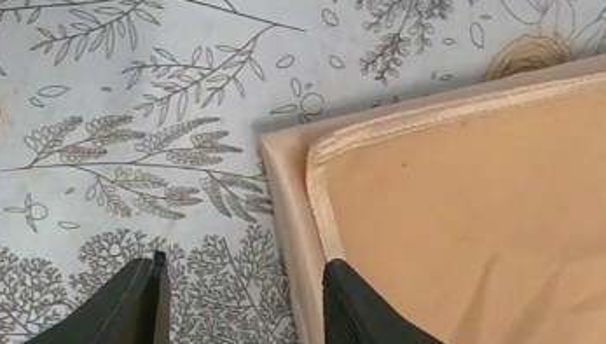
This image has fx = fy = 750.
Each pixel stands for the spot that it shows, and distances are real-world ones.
Straight-line distance, point 400,306 to point 426,114: 7.7 cm.
Measured in 3D, the distance from point 250,337 to point 357,187 is 6.8 cm.
Point 151,203 has a depth from the camera of 24.7 cm.
Between point 357,187 and point 44,189, the more distant from the lens is point 357,187.
Seen from the camera, point 250,337 lies at a depth of 27.5 cm.
